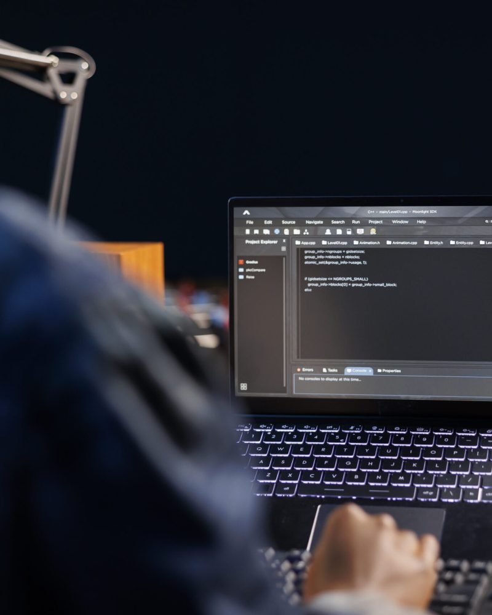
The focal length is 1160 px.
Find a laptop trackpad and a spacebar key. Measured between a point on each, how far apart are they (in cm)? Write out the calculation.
Laptop trackpad: pixel (400, 515), depth ≈ 93.4 cm
Spacebar key: pixel (356, 491), depth ≈ 96.9 cm
Difference in the image plane ≈ 3.5 cm
Depth difference = 96.9 - 93.4 = 3.5 cm
Total distance = sqrt(difference in the image plane^2 + depth difference^2) = sqrt(3.5^2 + 3.5^2) = 4.9 cm
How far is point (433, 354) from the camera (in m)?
1.108
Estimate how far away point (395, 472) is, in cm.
99.1
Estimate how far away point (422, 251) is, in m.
1.114
